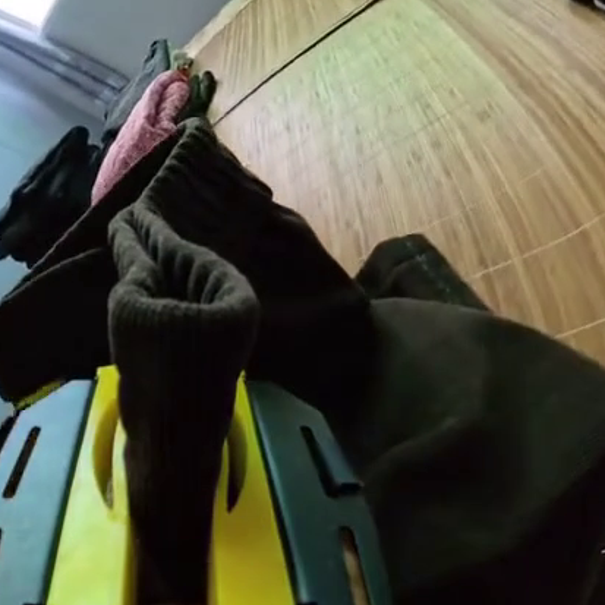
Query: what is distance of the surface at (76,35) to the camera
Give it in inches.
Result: That's 92.2 inches.
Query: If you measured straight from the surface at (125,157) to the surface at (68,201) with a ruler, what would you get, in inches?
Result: I'd say 9.6 inches.
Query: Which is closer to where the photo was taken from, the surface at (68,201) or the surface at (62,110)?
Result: The surface at (68,201) is nearer.
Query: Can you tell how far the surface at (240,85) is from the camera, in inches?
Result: Depth: 39.1 inches.
